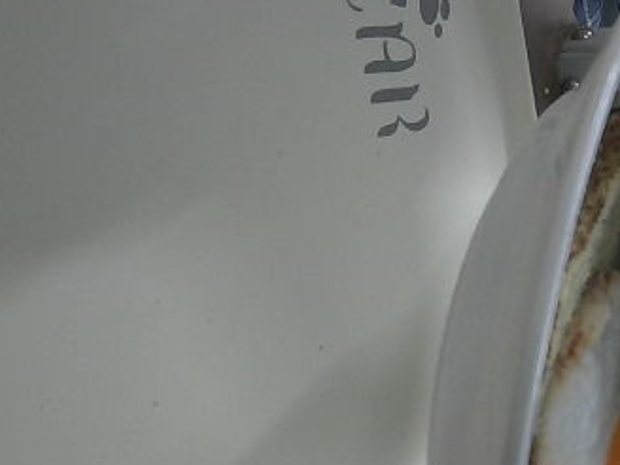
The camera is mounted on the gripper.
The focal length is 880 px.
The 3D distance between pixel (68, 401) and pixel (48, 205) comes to 45 millimetres.
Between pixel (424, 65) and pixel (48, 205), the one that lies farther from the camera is pixel (424, 65).
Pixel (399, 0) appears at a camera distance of 283 millimetres.
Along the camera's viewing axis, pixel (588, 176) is 151 millimetres out.
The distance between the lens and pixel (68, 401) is 207 millimetres.
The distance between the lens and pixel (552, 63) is 366 millimetres.
